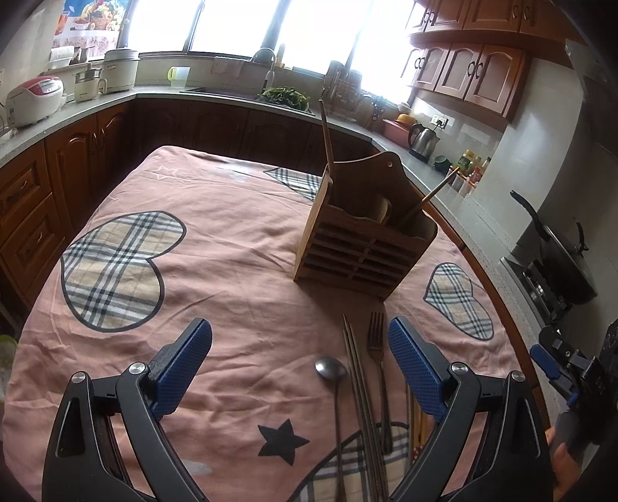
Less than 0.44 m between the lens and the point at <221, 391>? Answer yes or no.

yes

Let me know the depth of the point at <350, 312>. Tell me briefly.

I'd say 0.296 m.

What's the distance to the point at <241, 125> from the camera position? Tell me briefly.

1.150 m from the camera.

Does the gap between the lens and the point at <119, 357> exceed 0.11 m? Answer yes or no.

yes

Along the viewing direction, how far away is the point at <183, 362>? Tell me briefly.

Depth: 0.082 m.

